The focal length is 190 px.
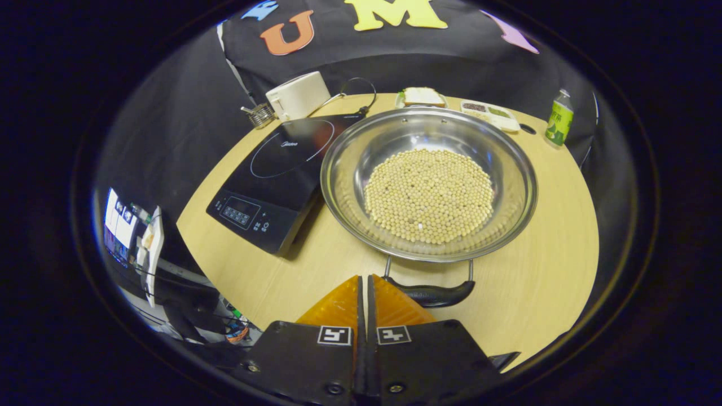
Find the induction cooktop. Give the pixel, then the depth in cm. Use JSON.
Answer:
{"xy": [276, 175], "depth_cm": 27.8}

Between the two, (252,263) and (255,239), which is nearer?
(255,239)

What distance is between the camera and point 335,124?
0.34m

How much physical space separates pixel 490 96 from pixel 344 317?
83.6 cm

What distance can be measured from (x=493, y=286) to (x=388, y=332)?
0.18 metres

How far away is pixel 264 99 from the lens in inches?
28.59

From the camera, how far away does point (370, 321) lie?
0.258 feet

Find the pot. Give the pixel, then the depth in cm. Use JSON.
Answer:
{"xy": [429, 184], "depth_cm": 24.6}

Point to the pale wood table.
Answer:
(541,248)

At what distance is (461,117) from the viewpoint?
0.23 metres

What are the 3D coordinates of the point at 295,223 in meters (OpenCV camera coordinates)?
(-0.085, 0.022, 0.217)

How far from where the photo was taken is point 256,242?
203mm

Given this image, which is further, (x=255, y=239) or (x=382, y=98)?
(x=382, y=98)

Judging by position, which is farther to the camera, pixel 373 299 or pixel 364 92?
pixel 364 92

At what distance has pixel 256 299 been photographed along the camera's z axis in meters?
0.20

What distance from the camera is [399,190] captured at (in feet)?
0.82

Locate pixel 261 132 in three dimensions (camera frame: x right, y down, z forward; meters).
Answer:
(-0.382, -0.320, 0.553)

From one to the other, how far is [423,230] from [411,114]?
0.22 meters

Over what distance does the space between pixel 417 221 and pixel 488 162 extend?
0.546ft

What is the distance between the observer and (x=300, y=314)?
18.8 centimetres
